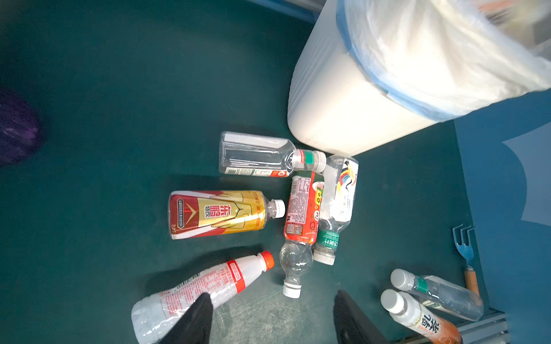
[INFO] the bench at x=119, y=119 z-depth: 31.4 centimeters
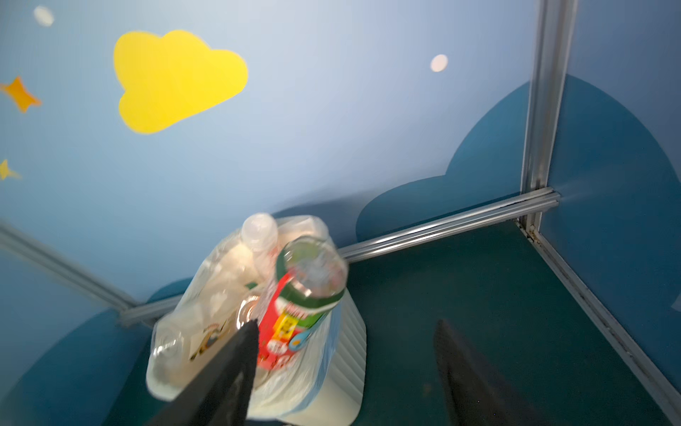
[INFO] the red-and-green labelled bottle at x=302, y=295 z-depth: 18.6 centimeters
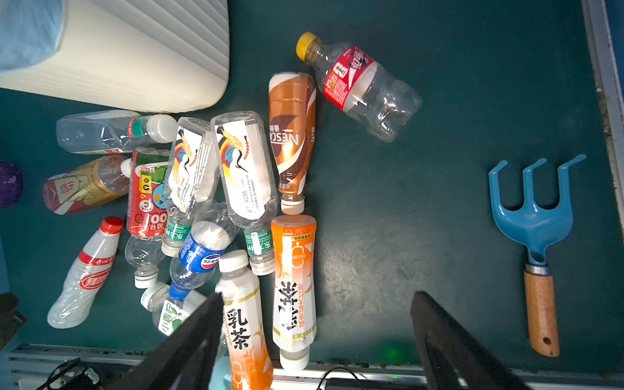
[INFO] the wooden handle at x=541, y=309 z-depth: 23.3 centimeters
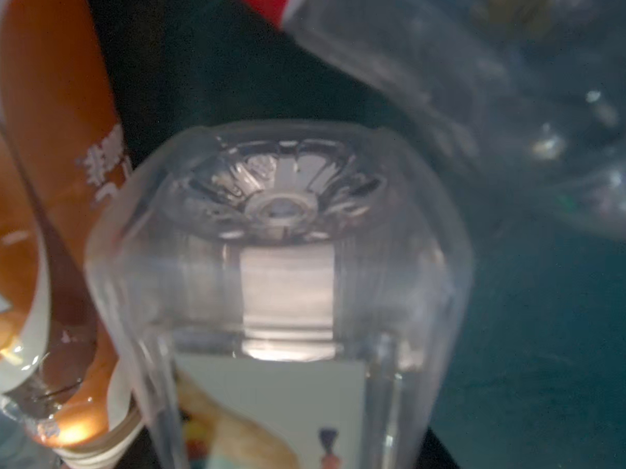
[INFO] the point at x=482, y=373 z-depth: 14.3 centimeters
